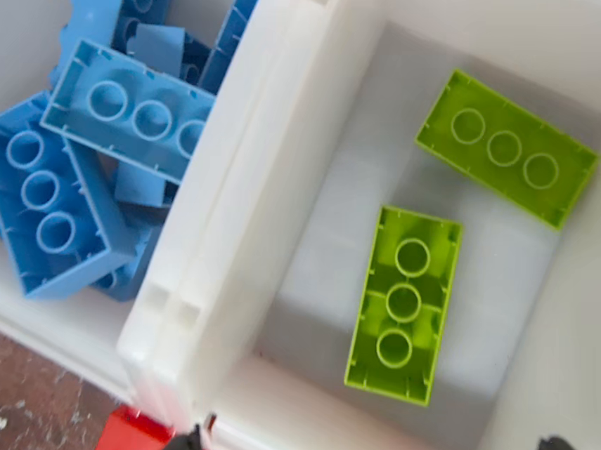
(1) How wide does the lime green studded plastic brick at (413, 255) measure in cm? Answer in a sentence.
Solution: My estimate is 3.2 cm.
